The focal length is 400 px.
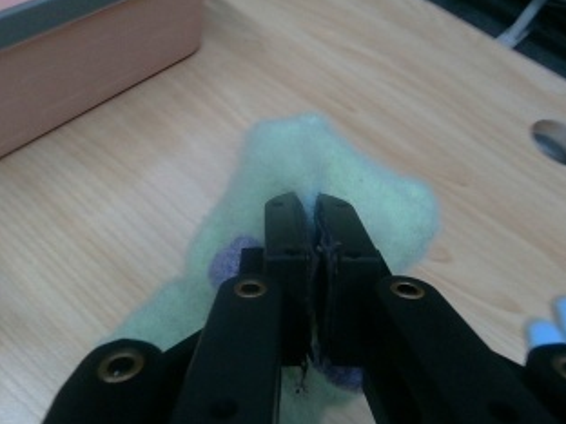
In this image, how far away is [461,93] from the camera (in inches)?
13.50

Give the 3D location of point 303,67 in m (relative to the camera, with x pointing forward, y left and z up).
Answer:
(0.324, -0.017, 0.119)

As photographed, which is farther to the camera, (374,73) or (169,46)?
(374,73)

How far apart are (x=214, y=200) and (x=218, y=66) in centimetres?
12.4

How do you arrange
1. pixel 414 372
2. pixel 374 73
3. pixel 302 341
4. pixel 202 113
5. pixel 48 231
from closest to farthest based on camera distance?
pixel 414 372
pixel 302 341
pixel 48 231
pixel 202 113
pixel 374 73

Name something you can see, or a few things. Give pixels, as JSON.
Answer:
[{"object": "pale green glove", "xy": [318, 156]}]

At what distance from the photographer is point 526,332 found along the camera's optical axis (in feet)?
0.78

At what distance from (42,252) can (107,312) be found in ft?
0.17

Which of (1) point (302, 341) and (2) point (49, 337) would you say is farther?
(2) point (49, 337)

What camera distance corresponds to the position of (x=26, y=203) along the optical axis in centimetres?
22.4

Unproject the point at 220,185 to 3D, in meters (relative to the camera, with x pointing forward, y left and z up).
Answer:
(0.254, 0.041, 0.017)

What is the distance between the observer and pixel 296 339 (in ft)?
0.26

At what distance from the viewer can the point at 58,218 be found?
0.732ft

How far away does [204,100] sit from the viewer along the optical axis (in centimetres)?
28.8

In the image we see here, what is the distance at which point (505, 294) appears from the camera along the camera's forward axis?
0.25m

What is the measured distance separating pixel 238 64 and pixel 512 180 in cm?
22.8

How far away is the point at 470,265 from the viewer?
0.26 meters

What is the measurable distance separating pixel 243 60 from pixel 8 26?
17.2cm
